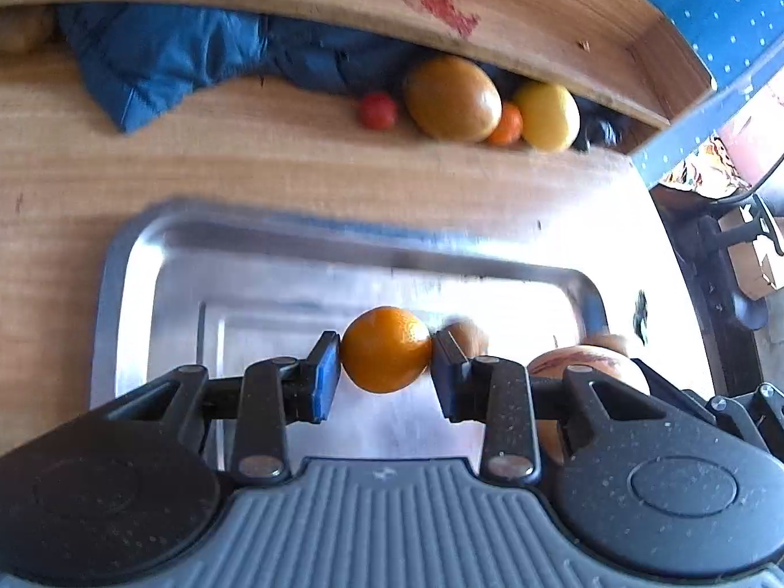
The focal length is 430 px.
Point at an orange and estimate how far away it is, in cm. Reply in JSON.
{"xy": [385, 348], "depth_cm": 14.4}
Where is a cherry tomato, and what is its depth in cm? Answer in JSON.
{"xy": [377, 110], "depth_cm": 25.8}
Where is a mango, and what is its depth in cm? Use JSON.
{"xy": [452, 99], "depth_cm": 25.5}
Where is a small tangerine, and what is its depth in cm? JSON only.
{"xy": [507, 126], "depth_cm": 29.2}
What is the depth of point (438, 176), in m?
0.274
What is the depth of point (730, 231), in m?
1.098
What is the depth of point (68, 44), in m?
0.196
